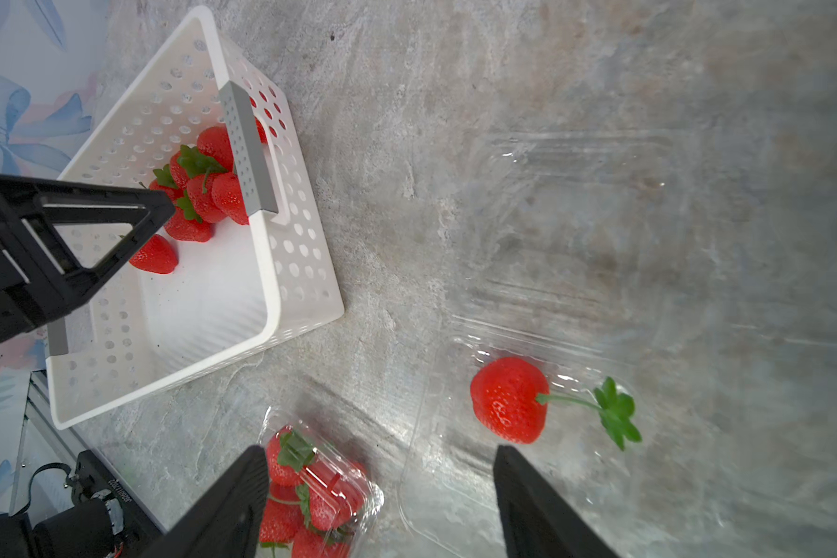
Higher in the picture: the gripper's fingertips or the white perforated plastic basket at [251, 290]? The white perforated plastic basket at [251, 290]
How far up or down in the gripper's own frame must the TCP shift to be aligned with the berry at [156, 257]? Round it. Down by 4 centimeters
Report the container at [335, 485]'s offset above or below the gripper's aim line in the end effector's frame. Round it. Down by 11 centimeters
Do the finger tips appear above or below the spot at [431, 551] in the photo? Above
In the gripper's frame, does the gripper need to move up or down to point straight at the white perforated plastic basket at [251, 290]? Down
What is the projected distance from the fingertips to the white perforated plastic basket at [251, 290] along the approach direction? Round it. 19 centimeters
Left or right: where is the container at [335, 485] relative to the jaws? Left
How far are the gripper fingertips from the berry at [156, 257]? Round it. 34 centimeters
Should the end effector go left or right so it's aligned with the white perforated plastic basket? Left
